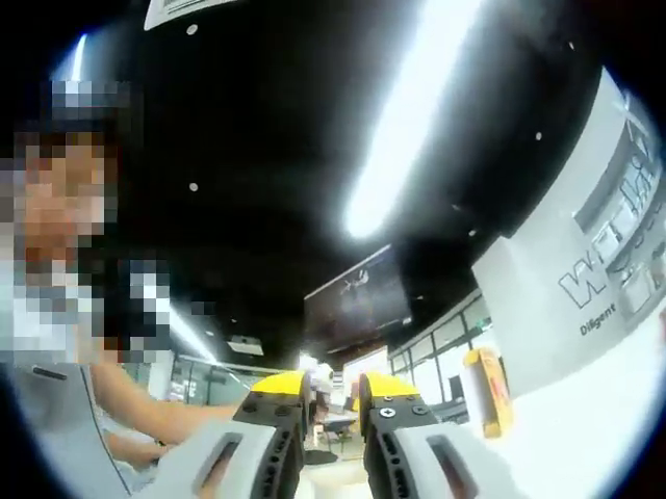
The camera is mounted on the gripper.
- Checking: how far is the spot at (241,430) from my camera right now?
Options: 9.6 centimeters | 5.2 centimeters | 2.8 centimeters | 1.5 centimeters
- 5.2 centimeters
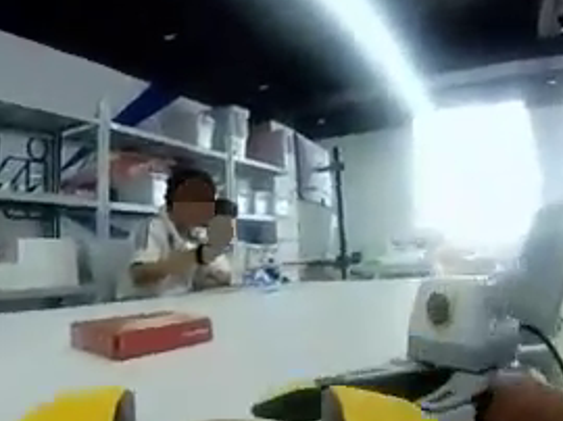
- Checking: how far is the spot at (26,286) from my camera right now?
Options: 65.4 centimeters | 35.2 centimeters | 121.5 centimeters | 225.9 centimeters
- 225.9 centimeters
